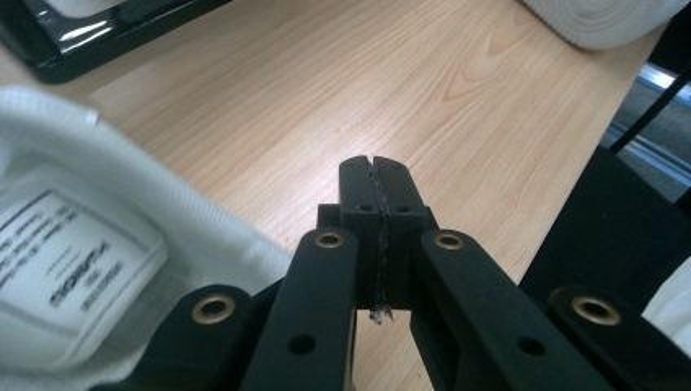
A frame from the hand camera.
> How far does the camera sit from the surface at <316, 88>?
I'd estimate 239 mm.
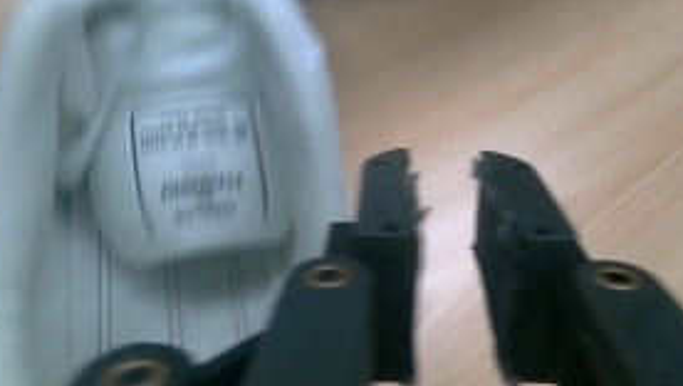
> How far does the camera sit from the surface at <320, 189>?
I'd estimate 150 mm.
